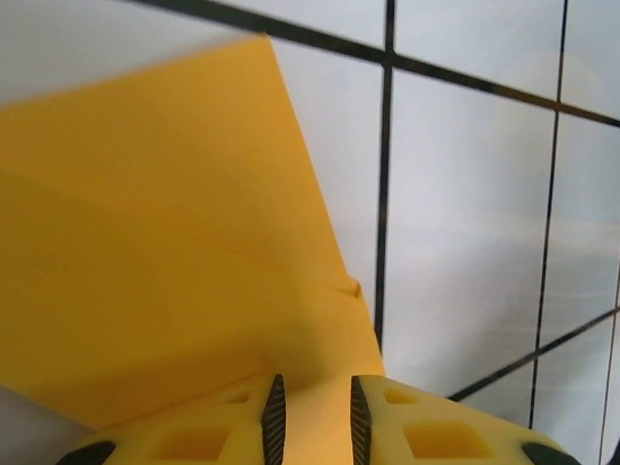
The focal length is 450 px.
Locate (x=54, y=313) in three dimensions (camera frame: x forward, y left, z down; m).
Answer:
(0.067, 0.039, 0.012)

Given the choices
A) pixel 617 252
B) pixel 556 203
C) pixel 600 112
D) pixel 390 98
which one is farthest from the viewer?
pixel 617 252

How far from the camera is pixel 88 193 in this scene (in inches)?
2.69

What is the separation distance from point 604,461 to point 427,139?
26.0cm

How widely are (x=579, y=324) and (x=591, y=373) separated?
39mm

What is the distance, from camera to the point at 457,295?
14.0 centimetres

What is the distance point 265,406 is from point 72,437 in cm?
3.1

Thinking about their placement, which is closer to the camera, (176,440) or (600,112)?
(176,440)

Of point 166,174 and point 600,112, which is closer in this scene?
point 166,174

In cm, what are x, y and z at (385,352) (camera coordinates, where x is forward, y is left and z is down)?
(12.0, -2.0, 3.2)

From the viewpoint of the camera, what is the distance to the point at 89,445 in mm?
63

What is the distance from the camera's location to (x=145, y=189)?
7.4cm

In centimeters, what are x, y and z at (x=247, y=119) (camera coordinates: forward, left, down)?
(8.5, 1.2, -2.1)

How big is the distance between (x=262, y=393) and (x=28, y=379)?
0.037 meters

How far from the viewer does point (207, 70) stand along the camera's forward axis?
0.078 m

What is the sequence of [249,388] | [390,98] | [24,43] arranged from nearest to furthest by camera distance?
[24,43]
[249,388]
[390,98]

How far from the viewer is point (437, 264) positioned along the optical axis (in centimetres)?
13.1

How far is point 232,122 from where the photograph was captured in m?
0.082

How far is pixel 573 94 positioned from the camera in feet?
0.590

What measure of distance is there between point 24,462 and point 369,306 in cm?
7.6

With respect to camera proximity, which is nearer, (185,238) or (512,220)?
(185,238)

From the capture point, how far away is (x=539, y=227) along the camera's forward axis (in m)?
0.172
